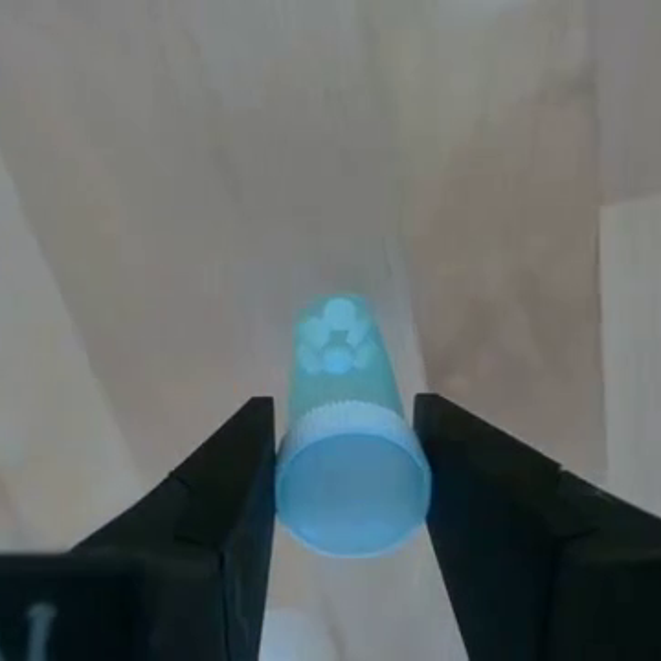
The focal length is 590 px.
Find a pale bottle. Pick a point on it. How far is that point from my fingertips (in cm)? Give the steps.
Where the fingertips would meet: pixel (346, 428), depth ~ 10.9 cm
Pale bottle: pixel (346, 450), depth ~ 8.9 cm
Forward = object depth - fingertip depth = 8.9 - 10.9 = -2.0 cm
Right of the fingertips ~ -0.2 cm
Down from the fingertips ~ 0.0 cm
Total distance = sqrt(forward**2 + right**2 + down**2) = sqrt((-2.0)**2 + (-0.2)**2 + 0.0**2) = 2.0 cm
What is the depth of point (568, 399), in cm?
16.5
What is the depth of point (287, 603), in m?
0.21
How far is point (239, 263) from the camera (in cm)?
15.6
